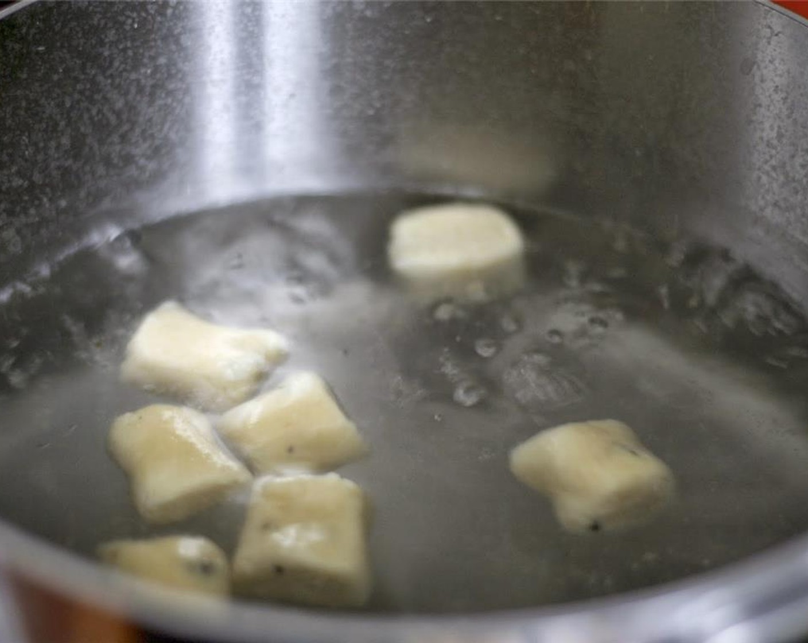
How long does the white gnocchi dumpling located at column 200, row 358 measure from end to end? roughly 1.0 inches
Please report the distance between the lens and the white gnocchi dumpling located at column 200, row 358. roughly 12.2 inches
